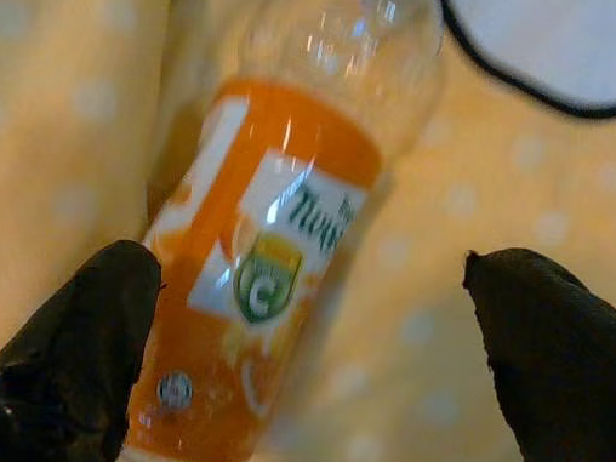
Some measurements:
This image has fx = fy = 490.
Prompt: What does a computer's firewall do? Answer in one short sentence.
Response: It filters network traffic to block unwanted connections.

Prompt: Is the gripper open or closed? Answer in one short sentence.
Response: The gripper is open.

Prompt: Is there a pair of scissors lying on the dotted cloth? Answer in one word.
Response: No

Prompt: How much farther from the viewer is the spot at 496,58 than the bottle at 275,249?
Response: Taking the bottle at 275,249 as the reference, the spot at 496,58 is farther away by 3.7 centimetres.

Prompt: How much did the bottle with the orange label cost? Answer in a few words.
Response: The photo can't tell.

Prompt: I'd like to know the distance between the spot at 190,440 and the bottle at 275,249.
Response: The vector from the spot at 190,440 to the bottle at 275,249 has a length of 5.2 centimetres.

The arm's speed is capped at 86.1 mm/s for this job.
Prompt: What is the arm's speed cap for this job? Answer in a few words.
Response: 86.1 mm/s

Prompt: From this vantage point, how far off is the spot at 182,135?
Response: From the viewpoint of this photo, the spot at 182,135 is 14.8 centimetres away.

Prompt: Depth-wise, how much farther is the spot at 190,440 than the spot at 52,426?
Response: The camera's distance to the spot at 190,440 is greater than its distance to the spot at 52,426 by 6.2 centimetres.

